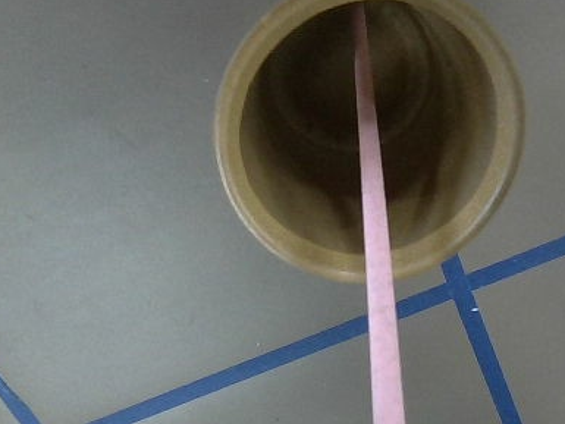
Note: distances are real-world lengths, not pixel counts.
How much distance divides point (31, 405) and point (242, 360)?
0.116 meters

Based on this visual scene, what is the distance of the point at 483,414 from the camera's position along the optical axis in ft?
1.180

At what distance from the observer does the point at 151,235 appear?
13.03 inches

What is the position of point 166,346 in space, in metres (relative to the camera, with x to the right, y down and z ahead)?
(-0.059, 0.069, 0.352)

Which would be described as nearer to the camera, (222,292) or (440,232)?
(440,232)

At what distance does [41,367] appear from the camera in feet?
1.178

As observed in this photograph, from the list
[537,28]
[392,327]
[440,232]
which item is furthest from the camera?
[537,28]

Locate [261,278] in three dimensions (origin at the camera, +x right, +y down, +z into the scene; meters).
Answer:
(-0.010, 0.033, 0.336)

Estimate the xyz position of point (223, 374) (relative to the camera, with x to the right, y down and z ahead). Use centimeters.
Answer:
(-3.1, 8.6, 35.7)

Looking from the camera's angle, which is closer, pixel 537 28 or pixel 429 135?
pixel 429 135

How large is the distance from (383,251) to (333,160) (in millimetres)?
113

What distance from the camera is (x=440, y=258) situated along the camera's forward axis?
19.1 cm

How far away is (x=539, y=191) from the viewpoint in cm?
31.5

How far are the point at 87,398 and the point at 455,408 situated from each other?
0.197m

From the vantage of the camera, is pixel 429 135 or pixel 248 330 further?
pixel 248 330

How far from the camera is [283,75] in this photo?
0.292m

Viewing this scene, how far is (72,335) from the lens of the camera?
35.2 cm

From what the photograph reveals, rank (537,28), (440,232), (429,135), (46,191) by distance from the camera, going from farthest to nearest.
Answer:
(46,191), (537,28), (429,135), (440,232)

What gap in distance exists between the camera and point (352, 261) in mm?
198

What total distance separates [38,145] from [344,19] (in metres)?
0.146

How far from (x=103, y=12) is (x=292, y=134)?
9.3cm

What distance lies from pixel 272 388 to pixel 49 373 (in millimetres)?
116

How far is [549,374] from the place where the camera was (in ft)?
1.147
